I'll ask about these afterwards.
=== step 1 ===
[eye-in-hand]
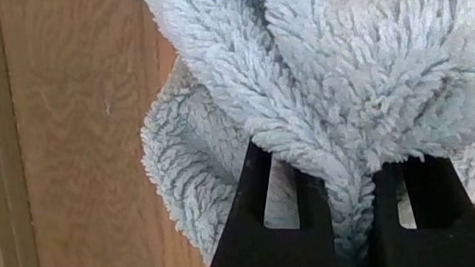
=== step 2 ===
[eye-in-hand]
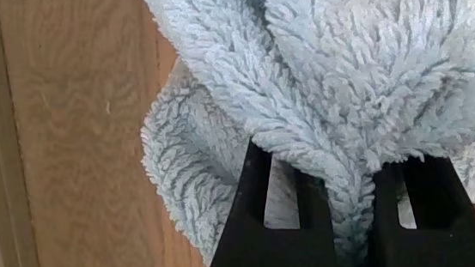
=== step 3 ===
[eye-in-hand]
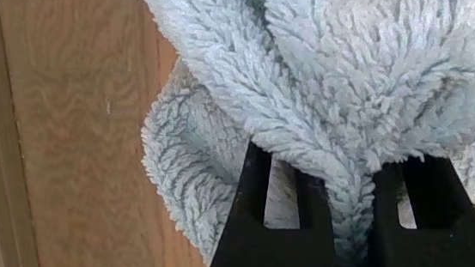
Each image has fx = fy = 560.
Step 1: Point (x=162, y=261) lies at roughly 61.5 centimeters from the camera.
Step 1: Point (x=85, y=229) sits 60.0 centimeters from the camera.
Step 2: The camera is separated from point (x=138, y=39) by 49.4 centimeters.
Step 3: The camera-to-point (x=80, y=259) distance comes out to 62.4 centimeters.
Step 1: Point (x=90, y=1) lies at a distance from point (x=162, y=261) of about 28.5 centimeters.
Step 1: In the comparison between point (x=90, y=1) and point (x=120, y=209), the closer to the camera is point (x=90, y=1).
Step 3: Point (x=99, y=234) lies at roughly 60.5 centimeters from the camera.
